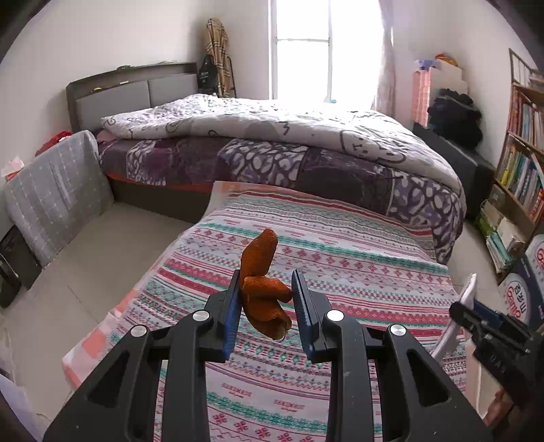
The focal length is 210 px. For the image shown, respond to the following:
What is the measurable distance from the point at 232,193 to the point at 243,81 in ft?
8.046

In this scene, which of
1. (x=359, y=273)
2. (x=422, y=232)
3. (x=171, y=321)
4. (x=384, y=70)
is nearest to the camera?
(x=171, y=321)

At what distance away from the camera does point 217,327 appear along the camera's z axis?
2.82 inches

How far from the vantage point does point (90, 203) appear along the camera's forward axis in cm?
89.3

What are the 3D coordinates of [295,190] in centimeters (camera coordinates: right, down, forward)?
(7.8, -9.6, 57.5)

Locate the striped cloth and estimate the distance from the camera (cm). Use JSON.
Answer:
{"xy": [340, 258], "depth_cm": 38.0}

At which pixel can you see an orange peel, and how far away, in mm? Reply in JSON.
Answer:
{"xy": [262, 272], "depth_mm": 108}

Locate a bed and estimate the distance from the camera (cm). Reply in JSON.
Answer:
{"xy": [272, 142], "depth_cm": 65.8}

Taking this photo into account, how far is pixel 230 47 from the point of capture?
6.465ft

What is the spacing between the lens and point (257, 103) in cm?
145.9

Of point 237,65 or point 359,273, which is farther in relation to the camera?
point 237,65

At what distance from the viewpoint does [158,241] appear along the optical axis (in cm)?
83.8

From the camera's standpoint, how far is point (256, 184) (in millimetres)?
606

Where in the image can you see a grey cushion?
(54,190)

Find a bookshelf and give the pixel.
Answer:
[520,170]

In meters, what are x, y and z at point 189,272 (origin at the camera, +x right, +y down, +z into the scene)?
(-0.145, 0.087, 0.364)

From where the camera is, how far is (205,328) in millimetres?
70

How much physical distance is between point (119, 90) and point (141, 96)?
0.245 m

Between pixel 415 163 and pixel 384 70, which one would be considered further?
pixel 384 70

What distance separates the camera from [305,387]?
211mm

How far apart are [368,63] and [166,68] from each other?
2.201m

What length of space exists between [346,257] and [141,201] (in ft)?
3.388
